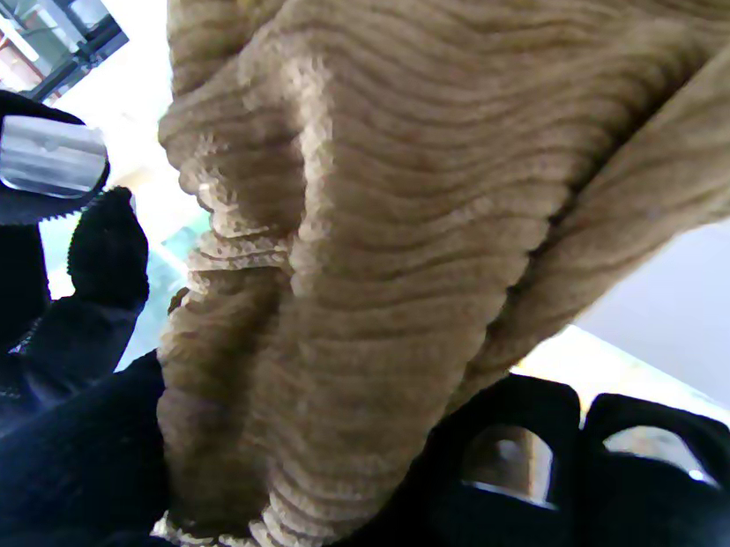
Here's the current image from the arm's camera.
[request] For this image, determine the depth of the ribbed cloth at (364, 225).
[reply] ~3.0 in
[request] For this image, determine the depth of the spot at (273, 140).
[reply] ~3.1 in
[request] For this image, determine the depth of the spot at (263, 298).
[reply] ~3.2 in
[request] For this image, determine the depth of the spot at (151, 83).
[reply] ~33.1 in
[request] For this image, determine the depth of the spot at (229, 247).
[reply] ~3.3 in
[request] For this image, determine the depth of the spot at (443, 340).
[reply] ~3.1 in
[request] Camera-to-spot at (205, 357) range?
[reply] ~3.2 in
